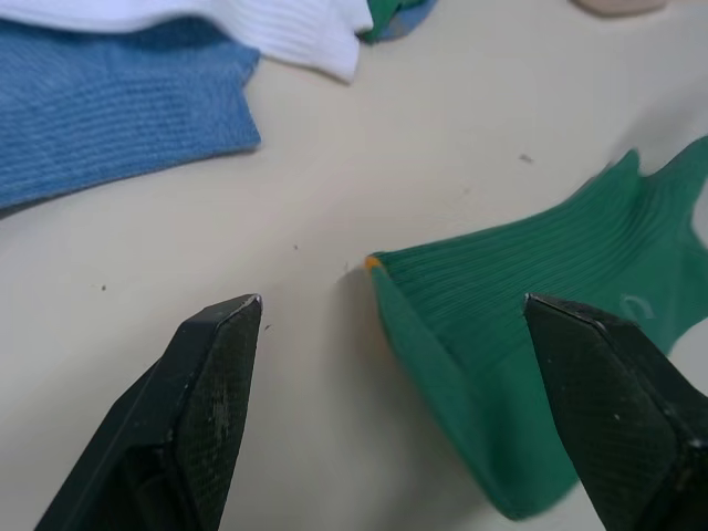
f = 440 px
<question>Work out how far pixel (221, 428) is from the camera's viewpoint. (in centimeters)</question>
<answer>7.3</answer>
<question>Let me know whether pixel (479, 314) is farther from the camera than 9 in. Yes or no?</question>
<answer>no</answer>
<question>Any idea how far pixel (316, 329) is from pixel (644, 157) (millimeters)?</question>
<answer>226</answer>
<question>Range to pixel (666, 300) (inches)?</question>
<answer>7.3</answer>
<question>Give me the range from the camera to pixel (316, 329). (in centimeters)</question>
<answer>13.2</answer>
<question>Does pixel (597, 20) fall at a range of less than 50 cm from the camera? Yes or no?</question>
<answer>yes</answer>
